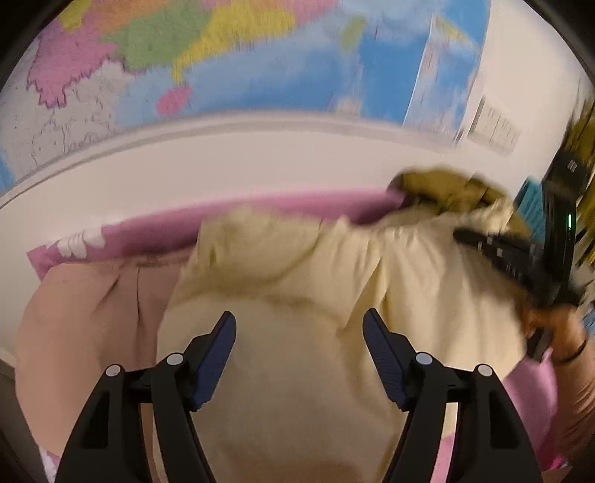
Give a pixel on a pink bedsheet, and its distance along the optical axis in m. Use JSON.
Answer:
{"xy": [297, 204], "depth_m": 0.291}

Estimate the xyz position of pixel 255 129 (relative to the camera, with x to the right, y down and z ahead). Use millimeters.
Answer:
(-43, -129, 208)

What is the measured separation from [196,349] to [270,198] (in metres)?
0.230

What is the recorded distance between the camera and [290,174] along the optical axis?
0.876 feet

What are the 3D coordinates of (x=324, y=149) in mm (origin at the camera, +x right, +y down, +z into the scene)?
(33, -125, 253)

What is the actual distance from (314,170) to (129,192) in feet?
0.748

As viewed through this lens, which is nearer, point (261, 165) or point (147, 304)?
point (147, 304)

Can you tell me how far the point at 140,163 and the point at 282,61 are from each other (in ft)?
0.579

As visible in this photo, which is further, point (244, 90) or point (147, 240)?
point (147, 240)

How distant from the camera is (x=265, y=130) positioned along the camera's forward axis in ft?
0.699

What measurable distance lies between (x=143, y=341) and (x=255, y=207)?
198 mm

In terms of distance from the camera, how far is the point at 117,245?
223 mm

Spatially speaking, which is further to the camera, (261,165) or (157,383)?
(261,165)

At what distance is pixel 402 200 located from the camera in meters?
0.339

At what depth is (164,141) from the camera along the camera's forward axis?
7.10 inches

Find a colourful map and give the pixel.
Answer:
[260, 56]

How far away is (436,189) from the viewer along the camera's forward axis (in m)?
0.300

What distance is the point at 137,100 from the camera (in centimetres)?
13.5

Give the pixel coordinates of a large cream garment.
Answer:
(290, 268)

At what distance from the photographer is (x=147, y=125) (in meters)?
0.159

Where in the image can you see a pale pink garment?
[93, 316]
